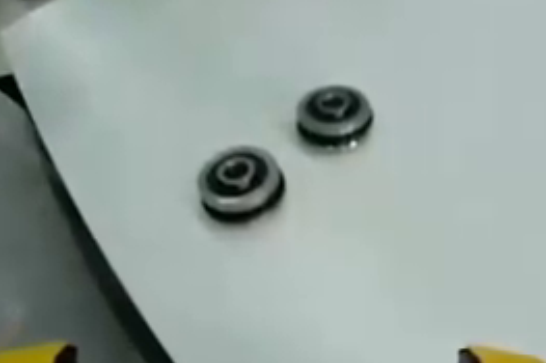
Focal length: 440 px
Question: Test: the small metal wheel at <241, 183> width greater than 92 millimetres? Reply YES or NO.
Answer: NO.

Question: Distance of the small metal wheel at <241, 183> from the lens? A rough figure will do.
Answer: ~213 millimetres.

